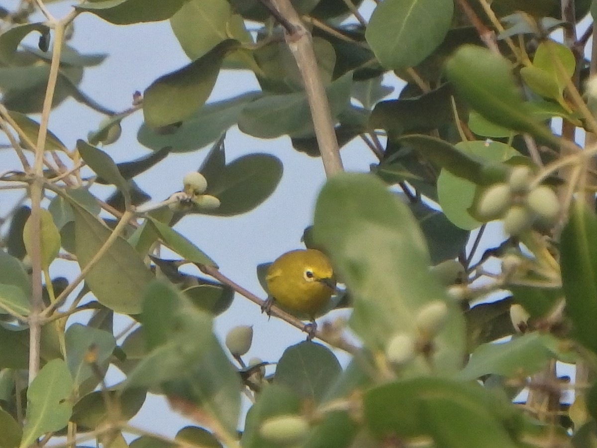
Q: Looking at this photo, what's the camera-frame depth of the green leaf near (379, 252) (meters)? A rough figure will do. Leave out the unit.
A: 0.68
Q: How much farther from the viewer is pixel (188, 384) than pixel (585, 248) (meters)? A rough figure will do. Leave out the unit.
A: 0.10
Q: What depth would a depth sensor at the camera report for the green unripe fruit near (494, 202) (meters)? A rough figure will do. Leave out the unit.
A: 0.65
